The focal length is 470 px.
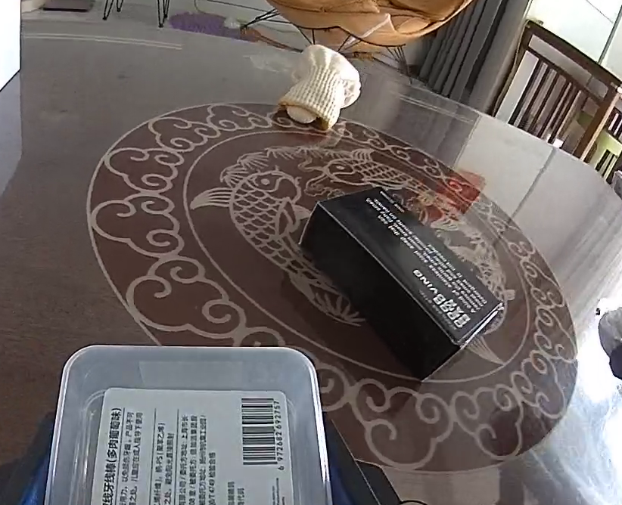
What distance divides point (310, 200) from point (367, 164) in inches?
3.78

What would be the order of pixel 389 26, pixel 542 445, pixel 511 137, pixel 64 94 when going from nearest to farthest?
pixel 542 445 → pixel 64 94 → pixel 511 137 → pixel 389 26

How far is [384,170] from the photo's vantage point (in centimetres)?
39.1

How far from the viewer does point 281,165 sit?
0.34m

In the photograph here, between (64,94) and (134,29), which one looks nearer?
(64,94)

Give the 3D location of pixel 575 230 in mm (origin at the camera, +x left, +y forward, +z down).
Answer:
(-324, 498, -35)

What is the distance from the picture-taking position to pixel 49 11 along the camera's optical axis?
77.66 inches

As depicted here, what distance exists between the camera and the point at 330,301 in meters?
0.25

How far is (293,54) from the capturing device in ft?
1.87

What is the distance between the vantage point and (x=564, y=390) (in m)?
0.27

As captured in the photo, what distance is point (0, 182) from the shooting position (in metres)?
0.23

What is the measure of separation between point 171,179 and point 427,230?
0.16 meters

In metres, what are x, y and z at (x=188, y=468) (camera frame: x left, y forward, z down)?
(0.023, 0.085, 0.044)

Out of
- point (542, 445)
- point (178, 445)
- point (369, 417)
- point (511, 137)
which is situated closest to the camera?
point (178, 445)

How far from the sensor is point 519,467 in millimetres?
213

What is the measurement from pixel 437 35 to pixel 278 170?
274.6 cm

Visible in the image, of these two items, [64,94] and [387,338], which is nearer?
[387,338]

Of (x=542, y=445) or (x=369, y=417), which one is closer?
(x=369, y=417)

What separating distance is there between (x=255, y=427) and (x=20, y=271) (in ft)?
0.51

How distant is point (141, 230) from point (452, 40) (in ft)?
9.18

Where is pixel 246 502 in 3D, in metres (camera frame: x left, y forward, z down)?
(0.011, 0.082, 0.049)

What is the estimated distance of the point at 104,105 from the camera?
32.5 centimetres

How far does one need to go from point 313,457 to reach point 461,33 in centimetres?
287.4
